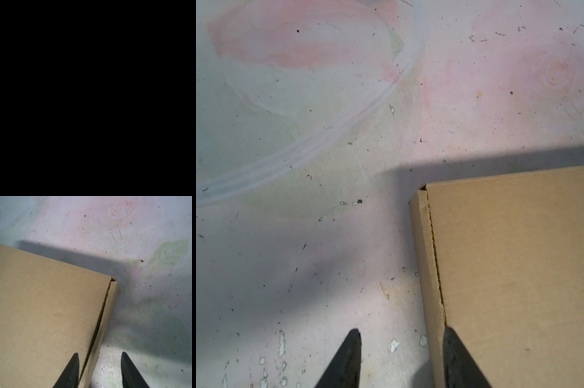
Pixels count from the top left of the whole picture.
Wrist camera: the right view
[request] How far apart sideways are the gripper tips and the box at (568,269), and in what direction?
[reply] Right 11.7cm
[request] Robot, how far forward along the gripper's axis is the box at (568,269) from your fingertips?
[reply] Around 5.4cm
